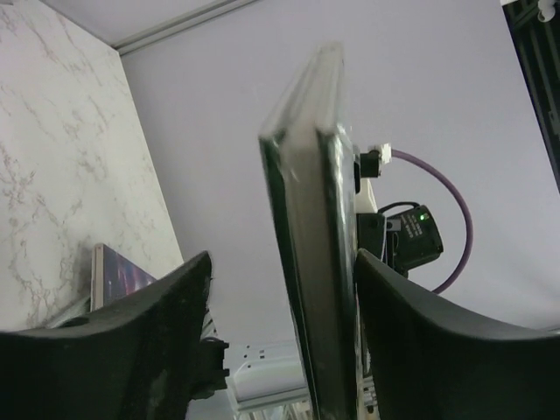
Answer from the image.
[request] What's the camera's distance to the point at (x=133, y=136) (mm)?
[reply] 832 mm
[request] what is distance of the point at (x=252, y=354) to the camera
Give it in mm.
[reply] 605 mm
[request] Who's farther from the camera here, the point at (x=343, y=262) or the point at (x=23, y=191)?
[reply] The point at (x=23, y=191)
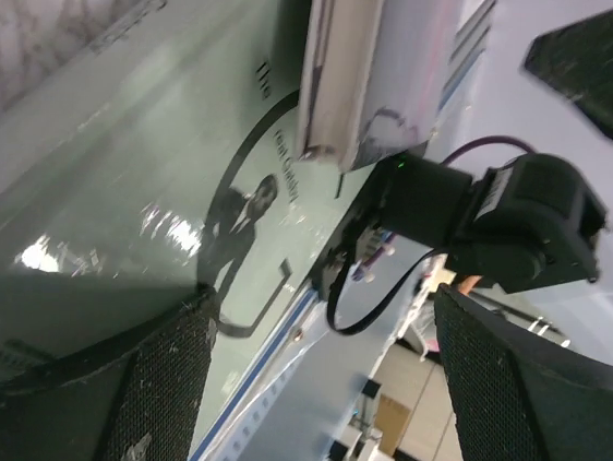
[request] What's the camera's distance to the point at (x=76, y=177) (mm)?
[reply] 90 mm
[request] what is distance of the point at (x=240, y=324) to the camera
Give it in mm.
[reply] 181 mm
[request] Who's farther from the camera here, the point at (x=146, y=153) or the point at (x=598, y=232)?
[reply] The point at (x=598, y=232)
